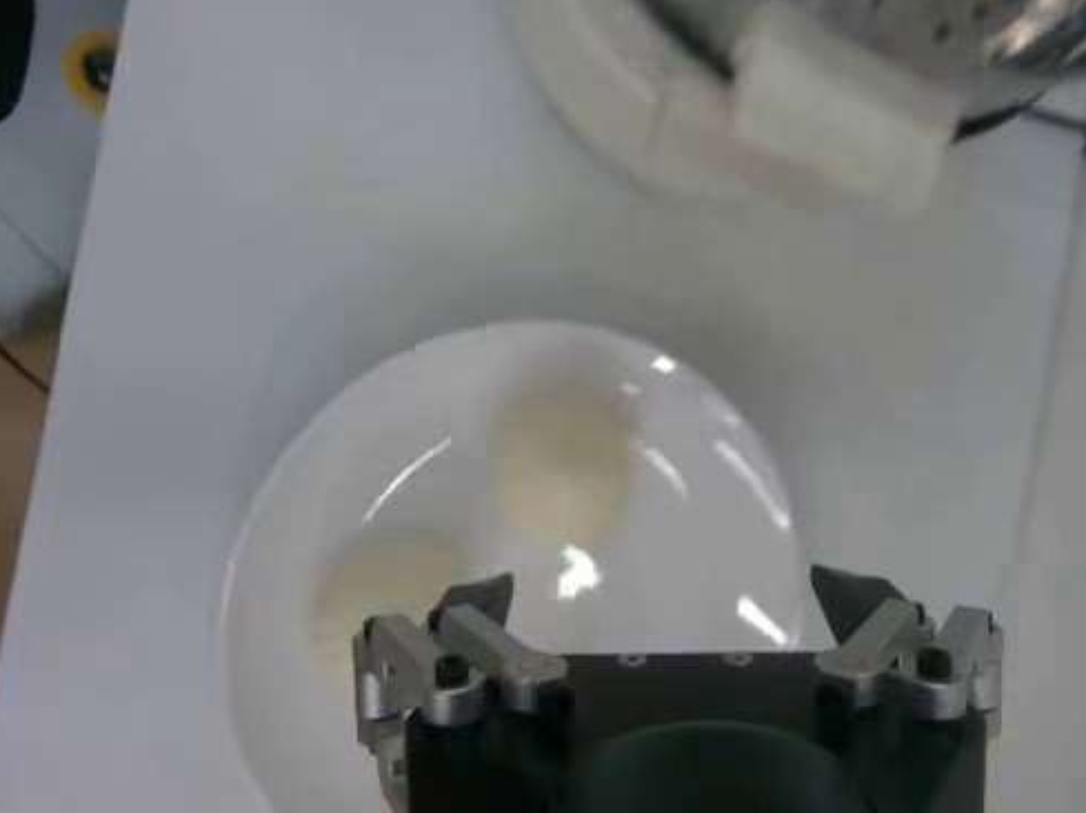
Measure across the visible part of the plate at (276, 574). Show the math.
True span ≈ 29.6 cm
Edges: (226, 641), (761, 443)
Span in the image = √((761 - 226)² + (641 - 443)²) = 570 px
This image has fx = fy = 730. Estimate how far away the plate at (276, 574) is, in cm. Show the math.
Distance = focal length × true span / span in the image = 730 × 29.6 / 570 = 37.9 cm
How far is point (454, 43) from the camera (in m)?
0.389
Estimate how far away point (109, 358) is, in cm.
34.4
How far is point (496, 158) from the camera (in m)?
0.399
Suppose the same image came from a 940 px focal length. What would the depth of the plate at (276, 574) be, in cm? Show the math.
Distance = focal length × true span / span in the image = 940 × 29.6 / 570 = 48.8 cm
